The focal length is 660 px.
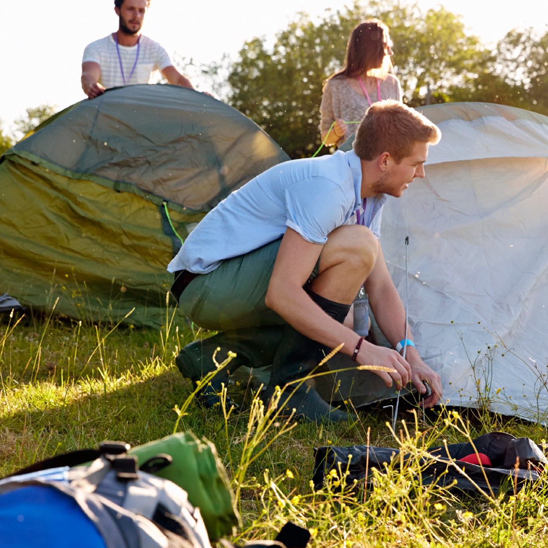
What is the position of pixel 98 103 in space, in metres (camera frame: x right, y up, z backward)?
(-0.94, 0.92, -3.54)

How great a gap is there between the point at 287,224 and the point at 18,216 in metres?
2.01

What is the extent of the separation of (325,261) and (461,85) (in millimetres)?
12689

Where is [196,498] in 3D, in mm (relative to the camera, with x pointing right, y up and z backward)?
(-120, -350, -1026)

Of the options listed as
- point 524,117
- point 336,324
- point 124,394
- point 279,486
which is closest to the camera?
point 279,486

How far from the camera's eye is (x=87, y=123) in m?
3.52

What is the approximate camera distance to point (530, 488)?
5.06 feet

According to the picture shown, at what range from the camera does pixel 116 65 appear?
377cm

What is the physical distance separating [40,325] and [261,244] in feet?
5.33

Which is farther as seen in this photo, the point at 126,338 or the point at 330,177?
the point at 126,338

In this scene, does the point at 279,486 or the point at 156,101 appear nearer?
the point at 279,486

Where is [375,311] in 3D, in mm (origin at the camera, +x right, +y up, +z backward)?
(373, -137, -2410)

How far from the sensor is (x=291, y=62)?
14.5 m

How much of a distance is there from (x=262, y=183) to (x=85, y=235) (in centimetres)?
160

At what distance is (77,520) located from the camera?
82 centimetres

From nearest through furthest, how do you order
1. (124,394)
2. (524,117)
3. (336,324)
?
(336,324) < (124,394) < (524,117)

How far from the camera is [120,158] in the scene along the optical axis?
138 inches

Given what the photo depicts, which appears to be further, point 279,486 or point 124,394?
point 124,394

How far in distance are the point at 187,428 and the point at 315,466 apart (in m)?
0.48

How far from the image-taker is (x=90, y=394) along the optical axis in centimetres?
237

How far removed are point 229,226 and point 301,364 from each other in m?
0.54

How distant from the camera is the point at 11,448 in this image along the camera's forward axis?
187cm

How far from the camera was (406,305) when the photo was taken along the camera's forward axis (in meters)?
2.57
